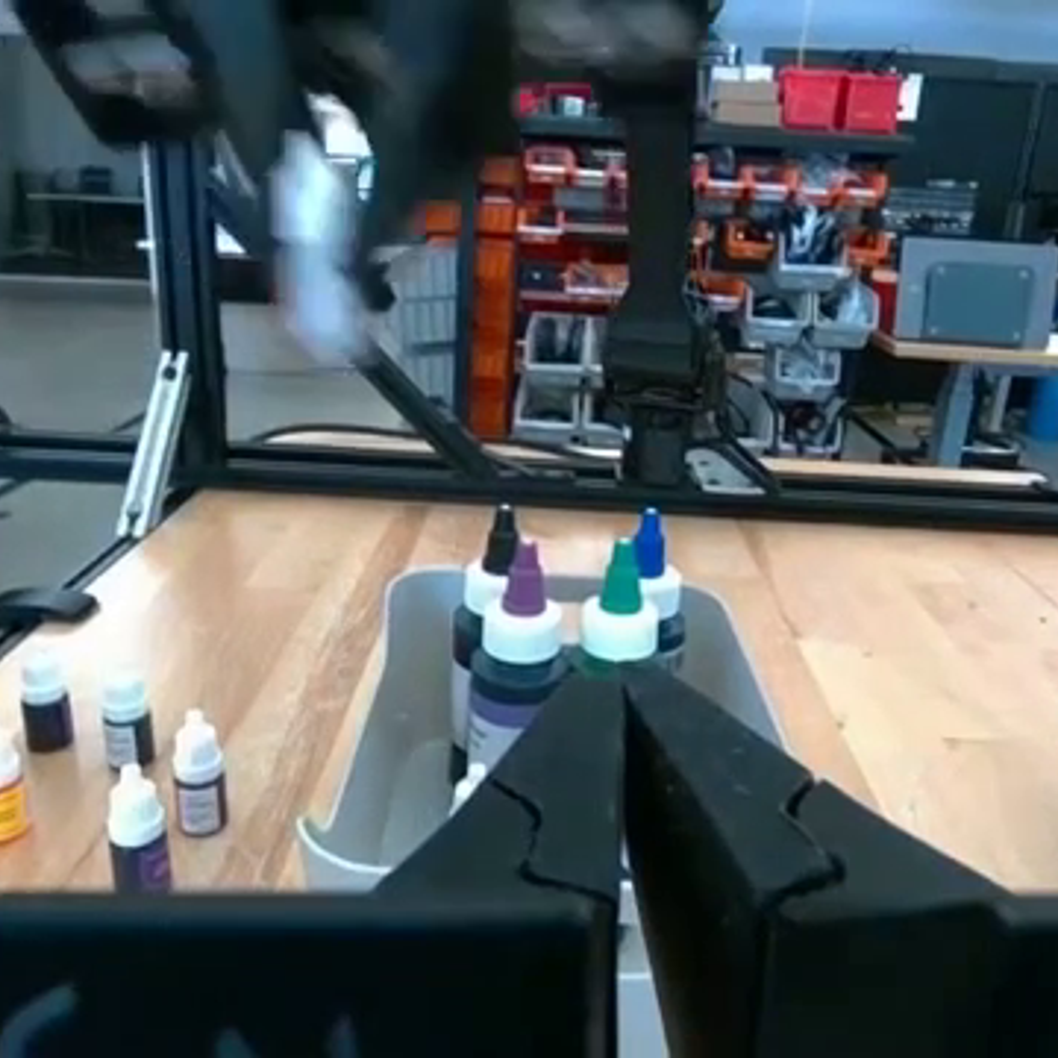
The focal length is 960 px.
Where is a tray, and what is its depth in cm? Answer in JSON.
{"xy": [392, 794], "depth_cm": 38.0}
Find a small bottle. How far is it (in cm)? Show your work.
Location: (198, 739)
Endpoints: (195, 712), (203, 835)
Apparent size = √((203 - 195)² + (835 - 712)²) = 123 px
Physical size ≈ 4.8 cm
Depth = focal length × physical size / apparent size = 960 × 4.8 / 123 = 37.5 cm
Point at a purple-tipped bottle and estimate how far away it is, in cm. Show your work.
Location: (515, 677)
Endpoints: (479, 647), (564, 670)
Apparent size = √((564 - 479)² + (670 - 647)²) = 88 px
Physical size ≈ 3.0 cm
Depth = focal length × physical size / apparent size = 960 × 3.0 / 88 = 32.7 cm
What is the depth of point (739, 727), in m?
0.086
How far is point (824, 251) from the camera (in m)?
2.175
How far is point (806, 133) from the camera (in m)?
2.093
